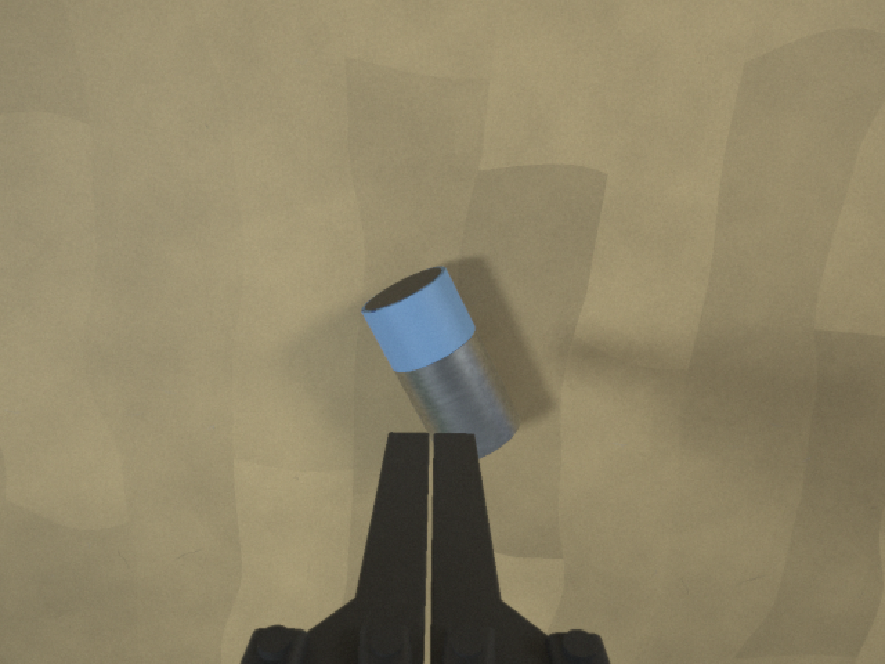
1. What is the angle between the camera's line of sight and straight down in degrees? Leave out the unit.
18
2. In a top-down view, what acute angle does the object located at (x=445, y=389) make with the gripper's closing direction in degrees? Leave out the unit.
63
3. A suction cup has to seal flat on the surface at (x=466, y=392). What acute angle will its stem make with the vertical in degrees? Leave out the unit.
19
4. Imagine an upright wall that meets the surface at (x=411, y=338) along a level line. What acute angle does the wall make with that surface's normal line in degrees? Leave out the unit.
10
